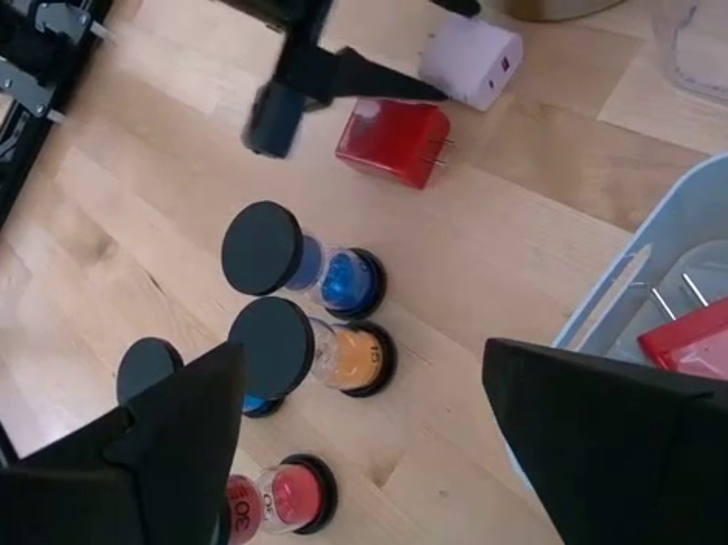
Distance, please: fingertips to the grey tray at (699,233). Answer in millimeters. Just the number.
188
